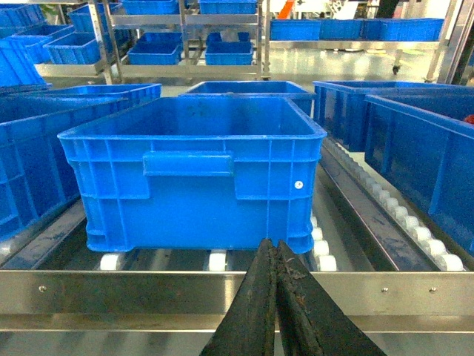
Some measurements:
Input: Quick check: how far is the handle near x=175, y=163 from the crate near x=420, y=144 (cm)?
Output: 43.8
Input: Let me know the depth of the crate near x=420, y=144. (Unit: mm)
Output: 526
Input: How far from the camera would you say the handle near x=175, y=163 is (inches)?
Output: 13.4
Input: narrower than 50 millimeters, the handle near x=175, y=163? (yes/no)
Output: yes
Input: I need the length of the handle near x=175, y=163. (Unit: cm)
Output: 10.2
